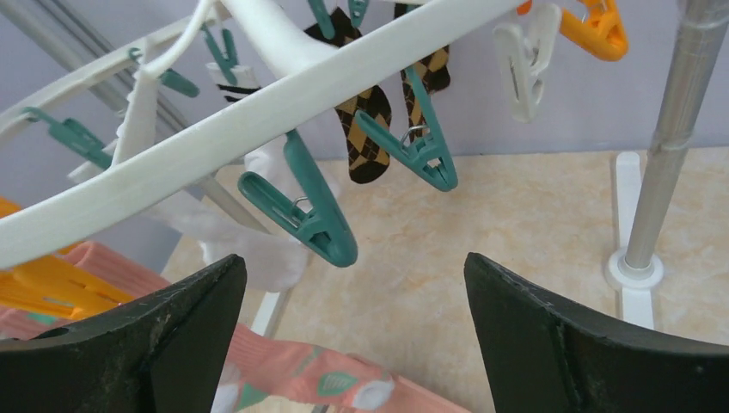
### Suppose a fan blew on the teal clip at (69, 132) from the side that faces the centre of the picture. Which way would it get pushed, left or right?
Left

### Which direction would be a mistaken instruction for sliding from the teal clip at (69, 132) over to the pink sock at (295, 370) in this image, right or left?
Left

